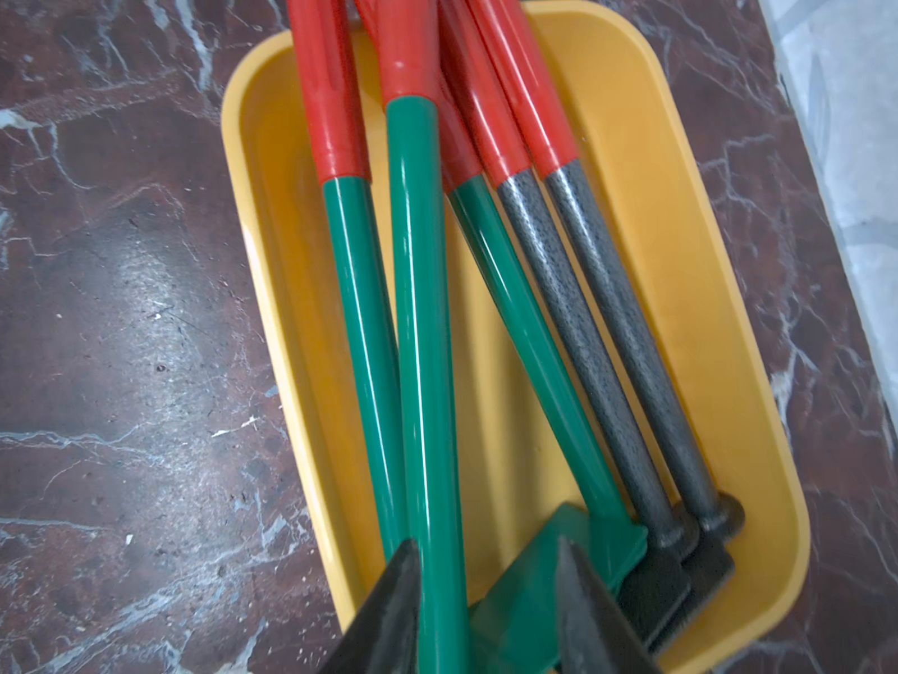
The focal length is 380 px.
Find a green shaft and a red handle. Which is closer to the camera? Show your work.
Green shaft: pixel (473, 204), depth ~ 19.5 cm
Red handle: pixel (324, 62), depth ~ 17.1 cm
Comparison: 17.1 < 19.5
Closer: red handle
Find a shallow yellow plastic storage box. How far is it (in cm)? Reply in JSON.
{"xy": [619, 106], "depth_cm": 25.9}
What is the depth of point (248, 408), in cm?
23.2
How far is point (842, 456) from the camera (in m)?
0.315
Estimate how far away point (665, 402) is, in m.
0.234
